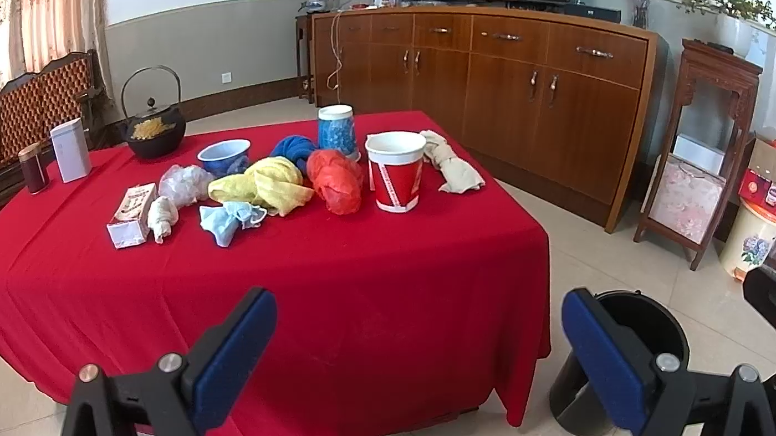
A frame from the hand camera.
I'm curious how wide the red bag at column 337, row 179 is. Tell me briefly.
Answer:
About 6.2 centimeters.
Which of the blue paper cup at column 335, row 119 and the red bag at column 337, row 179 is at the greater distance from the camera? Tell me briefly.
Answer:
The blue paper cup is farther.
